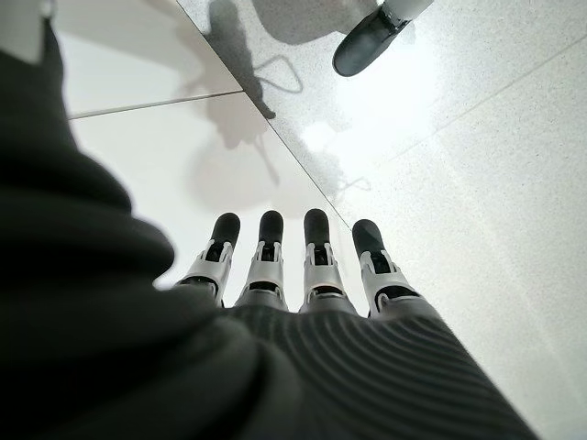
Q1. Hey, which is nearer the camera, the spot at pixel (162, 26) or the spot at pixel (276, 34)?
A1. spot at pixel (162, 26)

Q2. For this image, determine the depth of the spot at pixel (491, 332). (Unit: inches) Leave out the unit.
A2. 27.0

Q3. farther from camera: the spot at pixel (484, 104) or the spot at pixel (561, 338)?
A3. spot at pixel (561, 338)

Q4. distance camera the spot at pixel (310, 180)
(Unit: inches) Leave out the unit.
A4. 20.8

